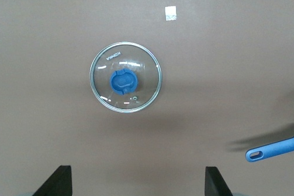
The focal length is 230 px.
The fingertips would draw level with the lid at pixel (126, 86) after a forward move of 34 centimetres.
The TCP must translate sideways to align with the lid at pixel (126, 86), by 5 centimetres left.
Judging by the wrist camera, the tool tip reaches alignment with the lid at pixel (126, 86) by moving up.
